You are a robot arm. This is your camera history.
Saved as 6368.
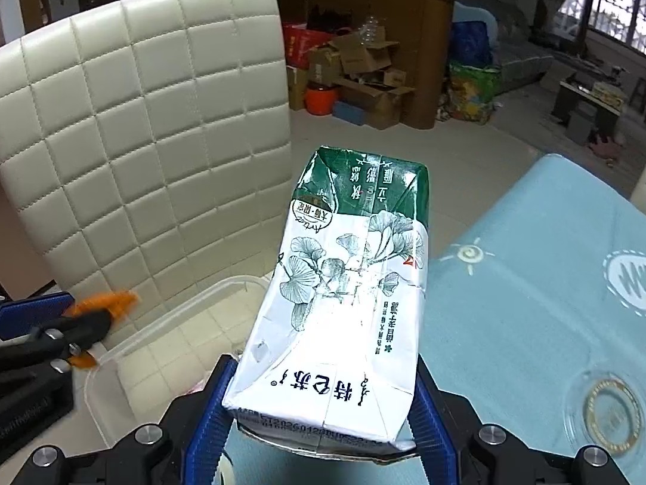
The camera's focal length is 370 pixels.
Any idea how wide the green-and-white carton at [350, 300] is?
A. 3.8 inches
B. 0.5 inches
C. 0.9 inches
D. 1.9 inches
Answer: D
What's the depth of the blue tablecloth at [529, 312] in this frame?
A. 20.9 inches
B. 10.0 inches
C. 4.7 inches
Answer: B
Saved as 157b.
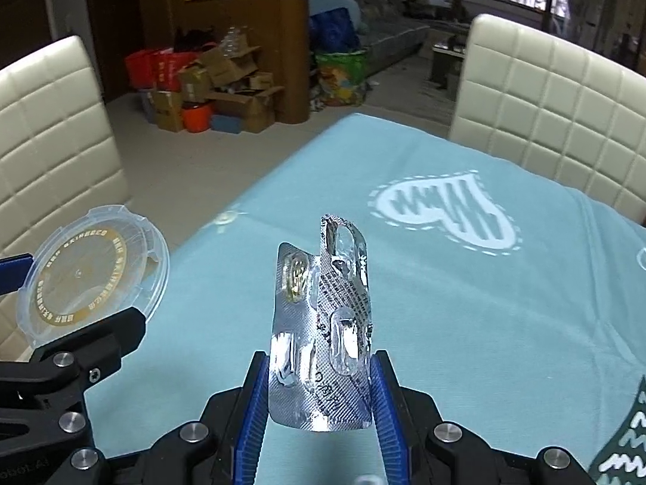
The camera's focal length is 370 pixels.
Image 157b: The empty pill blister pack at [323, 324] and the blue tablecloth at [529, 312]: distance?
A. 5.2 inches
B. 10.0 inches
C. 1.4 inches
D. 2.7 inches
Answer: B
